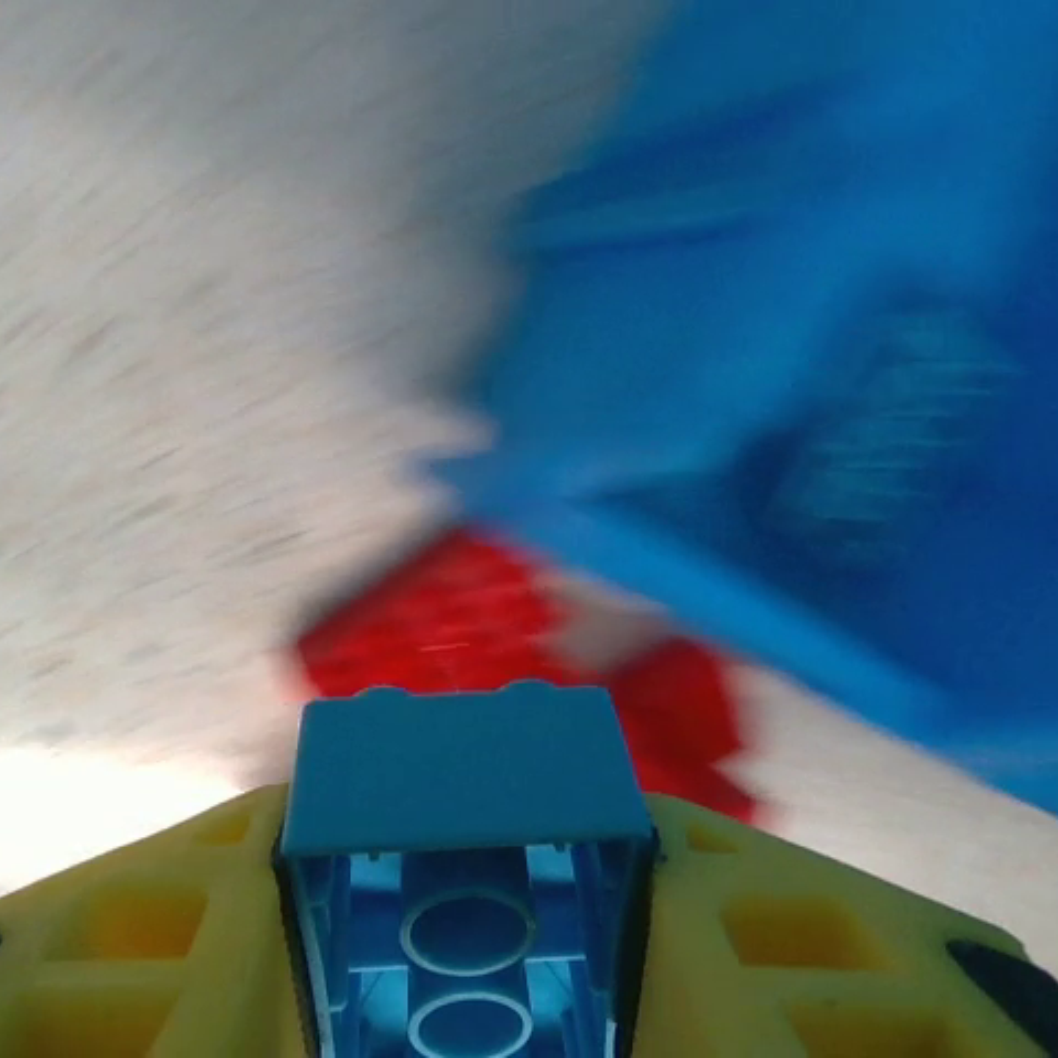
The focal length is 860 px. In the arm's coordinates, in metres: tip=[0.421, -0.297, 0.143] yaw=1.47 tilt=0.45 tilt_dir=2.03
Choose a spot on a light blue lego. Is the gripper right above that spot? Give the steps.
Light blue lego: at (468, 836)
Where the gripper would land: (467, 842)
Gap right in the picture ≈ -0.009 m
Gap up in the picture ≈ 0.015 m
Picture right, in the arm's axes = (cos(yaw), sin(yaw)) = (cos(1.47), sin(1.47)) = (0.101, 0.995)
Picture up, in the arm's axes = (-sin(yaw), cos(yaw)) = (-0.995, 0.101)
Move = gap right · picture right + gap up · picture up = -0.009 · (0.101, 0.995) + 0.015 · (-0.995, 0.101) = (-0.016, -0.007) m
Target = tip + move = (0.421, -0.297) + (-0.016, -0.007) = (0.405, -0.304) m
Length of the move = √((-0.016)² + (-0.007)²) = 0.017 m
Lined up (within 0.02 m)? 0.017 < 0.02, so yes
